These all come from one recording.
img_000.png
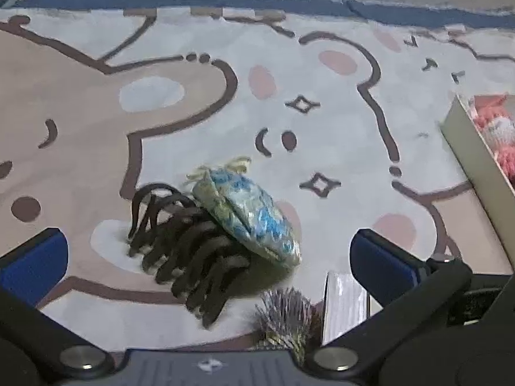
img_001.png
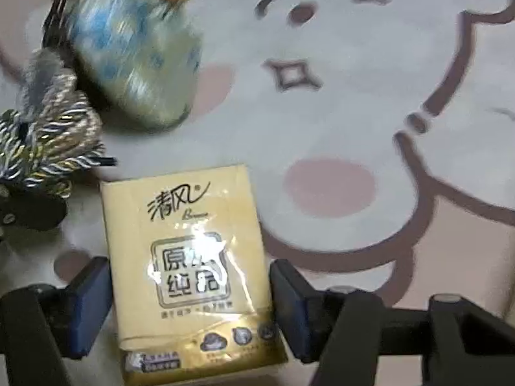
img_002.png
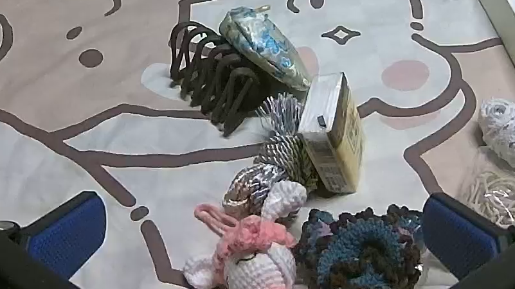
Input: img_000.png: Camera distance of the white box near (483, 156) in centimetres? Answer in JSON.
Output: {"result_cm": 35.3}
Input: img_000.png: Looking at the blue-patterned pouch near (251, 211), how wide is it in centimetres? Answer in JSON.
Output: {"result_cm": 3.5}
